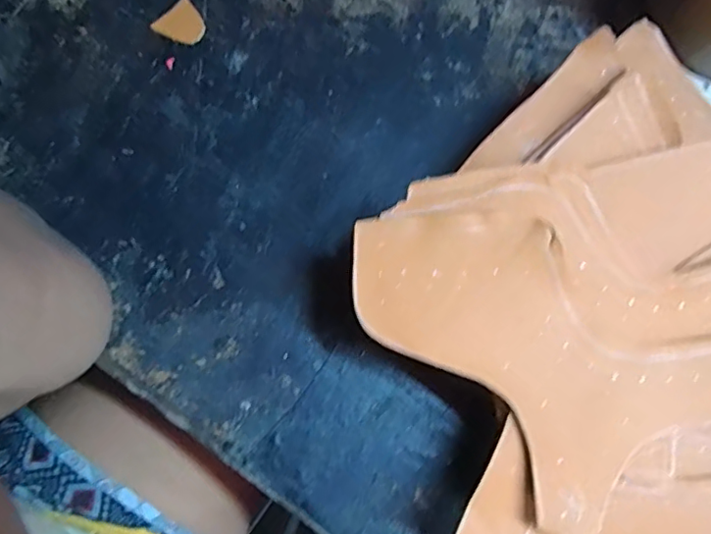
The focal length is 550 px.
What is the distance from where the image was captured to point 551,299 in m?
0.25

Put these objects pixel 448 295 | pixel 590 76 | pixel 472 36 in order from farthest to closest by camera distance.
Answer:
pixel 472 36 → pixel 590 76 → pixel 448 295

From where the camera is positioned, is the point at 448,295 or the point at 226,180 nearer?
the point at 448,295

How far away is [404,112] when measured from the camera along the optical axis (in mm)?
314

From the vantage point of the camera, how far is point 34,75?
0.30 meters

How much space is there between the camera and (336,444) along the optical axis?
275 mm

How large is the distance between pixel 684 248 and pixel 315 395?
0.601 feet

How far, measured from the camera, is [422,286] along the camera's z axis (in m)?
0.24

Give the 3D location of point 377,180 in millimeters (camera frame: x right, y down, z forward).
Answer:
(11, -48, 302)

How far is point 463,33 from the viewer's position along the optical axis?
1.077 ft

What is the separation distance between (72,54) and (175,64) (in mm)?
61

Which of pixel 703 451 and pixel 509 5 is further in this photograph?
pixel 509 5

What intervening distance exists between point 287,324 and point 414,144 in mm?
122

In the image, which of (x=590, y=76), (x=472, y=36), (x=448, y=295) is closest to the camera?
(x=448, y=295)

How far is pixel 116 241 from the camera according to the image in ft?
0.93

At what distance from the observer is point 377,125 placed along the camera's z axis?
312mm

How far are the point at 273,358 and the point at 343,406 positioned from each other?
43mm

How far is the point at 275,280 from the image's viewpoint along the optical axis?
288 millimetres

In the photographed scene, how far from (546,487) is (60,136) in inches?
11.75

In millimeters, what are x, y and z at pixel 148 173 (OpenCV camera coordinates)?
(-115, -52, 292)

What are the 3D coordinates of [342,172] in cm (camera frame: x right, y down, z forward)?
(-0.8, -5.2, 30.4)

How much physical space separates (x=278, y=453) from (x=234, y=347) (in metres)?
0.06

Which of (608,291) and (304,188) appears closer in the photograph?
(608,291)
